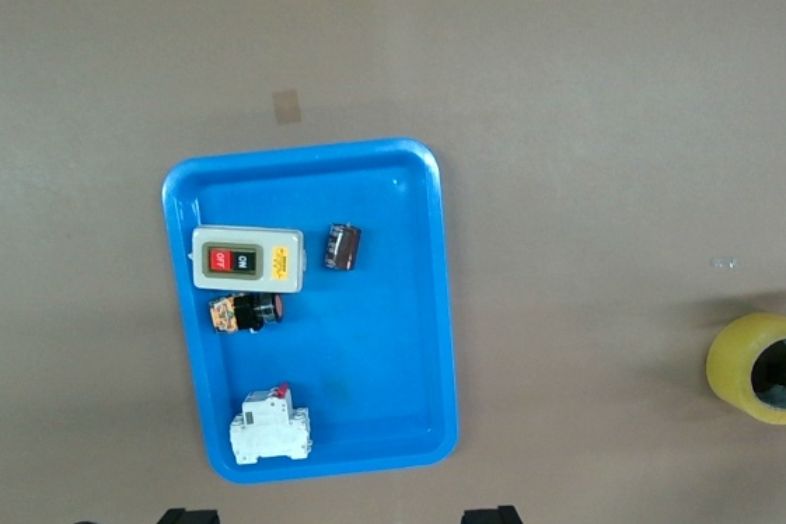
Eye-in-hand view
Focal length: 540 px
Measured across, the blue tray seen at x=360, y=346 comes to 26.1 centimetres.
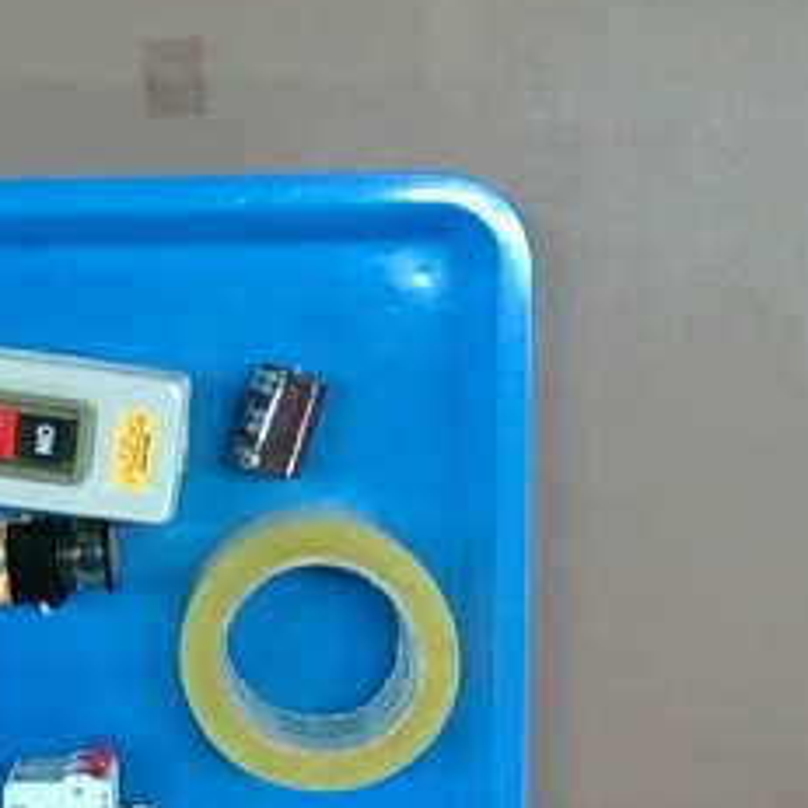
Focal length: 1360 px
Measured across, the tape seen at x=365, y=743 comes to 11.1 centimetres.
